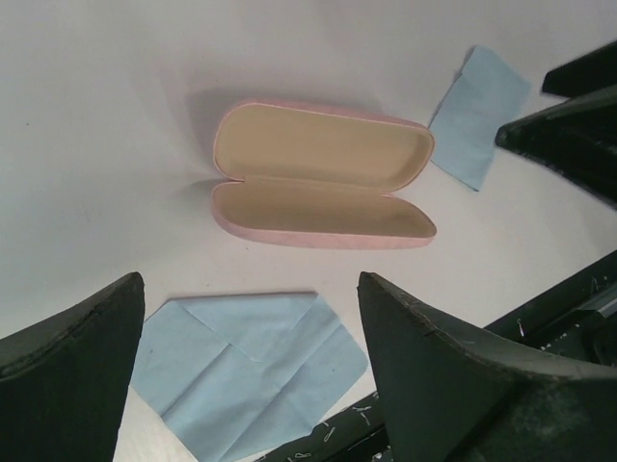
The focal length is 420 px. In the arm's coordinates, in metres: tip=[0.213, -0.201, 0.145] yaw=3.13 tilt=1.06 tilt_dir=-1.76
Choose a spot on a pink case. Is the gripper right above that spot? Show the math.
Pink case: pixel (314, 161)
Where the gripper would land: (191, 290)
Gap right in the image ~ 0.083 m
Gap up in the image ~ 0.091 m
Image right, in the arm's axes = (cos(yaw), sin(yaw)) = (cos(3.13), sin(3.13)) = (-1.000, 0.012)
Image up, in the arm's axes = (-sin(yaw), cos(yaw)) = (-0.012, -1.000)
Move = gap right * image right + gap up * image up = 0.083 * (-1.000, 0.012) + 0.091 * (-0.012, -1.000) = (-0.084, -0.090) m
Goal = tip + move = (0.213, -0.201) + (-0.084, -0.090) = (0.129, -0.291) m
Distance to move = sqrt((-0.084)**2 + (-0.090)**2) = 0.123 m
Lined up (within 0.02 m)? 0.123 >= 0.02, so no
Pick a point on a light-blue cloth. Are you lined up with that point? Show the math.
Light-blue cloth: pixel (252, 360)
Where the gripper would land: (191, 290)
Gap right in the image ~ 0.043 m
Gap up in the image ~ -0.048 m
Image right, in the arm's axes = (cos(yaw), sin(yaw)) = (cos(3.13), sin(3.13)) = (-1.000, 0.012)
Image up, in the arm's axes = (-sin(yaw), cos(yaw)) = (-0.012, -1.000)
Move = gap right * image right + gap up * image up = 0.043 * (-1.000, 0.012) + (-0.048) * (-0.012, -1.000) = (-0.042, 0.049) m
Goal = tip + move = (0.213, -0.201) + (-0.042, 0.049) = (0.171, -0.152) m
Distance to move = sqrt((-0.042)**2 + 0.049**2) = 0.065 m
Lined up (within 0.02 m)? 0.065 >= 0.02, so no
